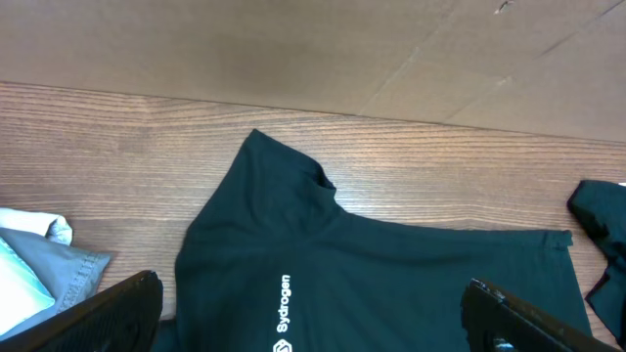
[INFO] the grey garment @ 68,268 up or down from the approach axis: down
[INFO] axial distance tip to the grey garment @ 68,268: 16.2 cm
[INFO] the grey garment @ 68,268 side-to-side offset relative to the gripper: 23.7 cm left
